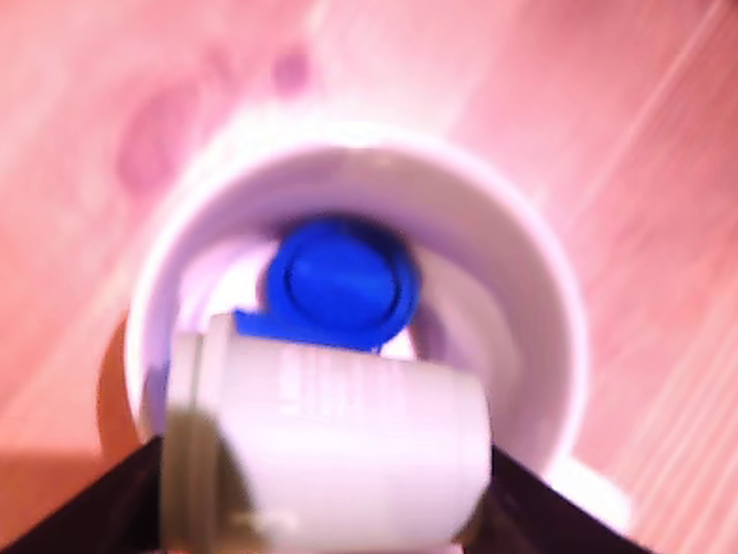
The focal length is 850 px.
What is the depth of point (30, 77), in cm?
23.0
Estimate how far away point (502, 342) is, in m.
0.186
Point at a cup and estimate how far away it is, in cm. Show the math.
Position in the image: (301, 447)
Endpoints: (163, 443), (489, 467)
Apparent span = √((489 - 163)² + (467 - 443)²) = 327 px
True span ≈ 4.0 cm
Depth = focal length · true span / apparent span = 850 · 4.0 / 327 = 10.4 cm
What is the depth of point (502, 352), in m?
0.186
